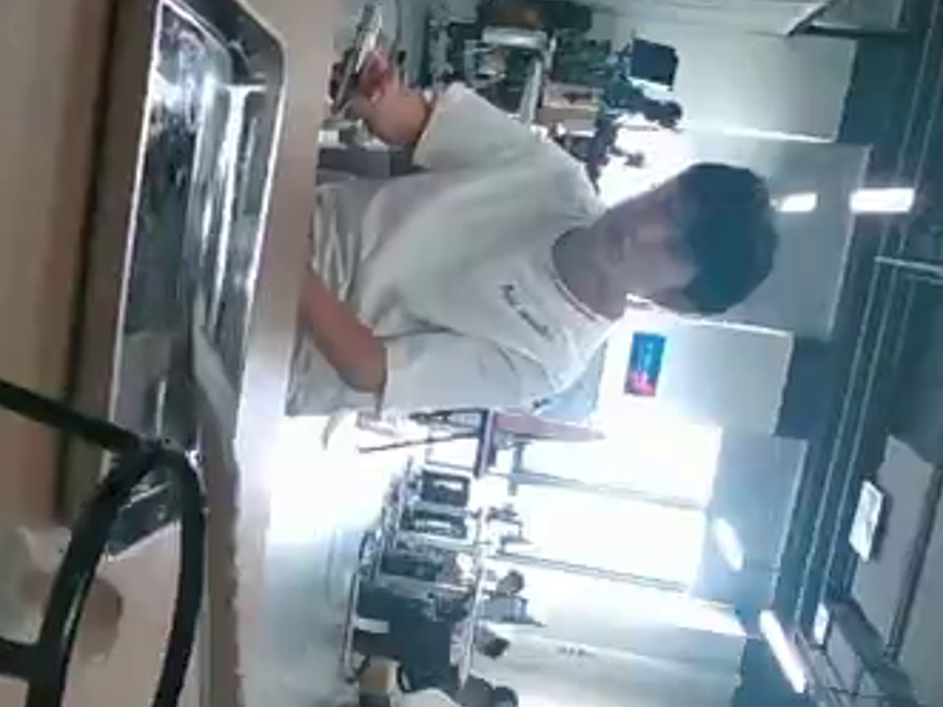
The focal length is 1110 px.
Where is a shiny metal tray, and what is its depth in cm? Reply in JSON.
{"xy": [189, 138], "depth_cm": 55.2}
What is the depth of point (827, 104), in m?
5.820
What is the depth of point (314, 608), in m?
5.028
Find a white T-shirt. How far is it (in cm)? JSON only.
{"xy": [437, 257], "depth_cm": 161.0}
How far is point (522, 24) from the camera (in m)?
6.137
